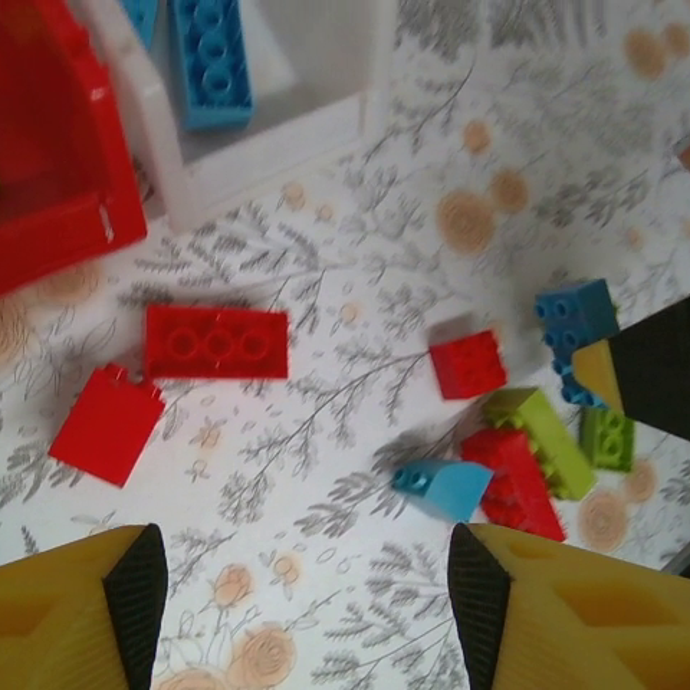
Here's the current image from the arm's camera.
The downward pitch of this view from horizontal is 64 deg.
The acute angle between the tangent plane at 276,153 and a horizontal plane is 42 deg.
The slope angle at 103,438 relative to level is 1 deg.
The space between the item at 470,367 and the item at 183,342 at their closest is 9 cm.
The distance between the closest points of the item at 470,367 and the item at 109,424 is 15 cm.
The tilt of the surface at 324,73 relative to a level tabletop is 89 deg.
